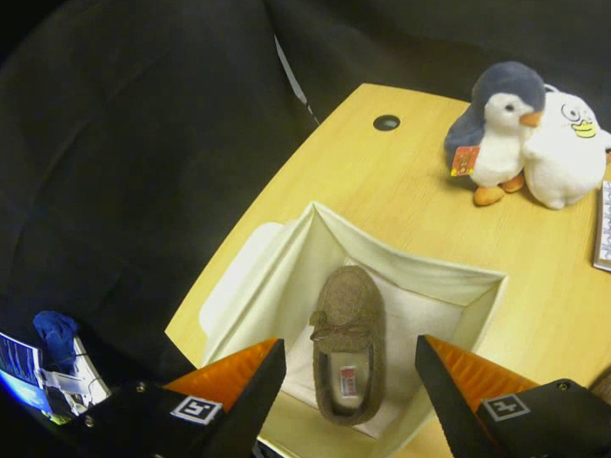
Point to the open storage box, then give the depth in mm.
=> (454, 285), 220 mm
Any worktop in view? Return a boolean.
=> true
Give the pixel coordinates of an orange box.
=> I don't see the orange box anywhere in the frame.
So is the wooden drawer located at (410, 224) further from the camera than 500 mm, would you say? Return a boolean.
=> I can't see the wooden drawer here.
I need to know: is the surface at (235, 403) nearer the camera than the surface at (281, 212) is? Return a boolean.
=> true
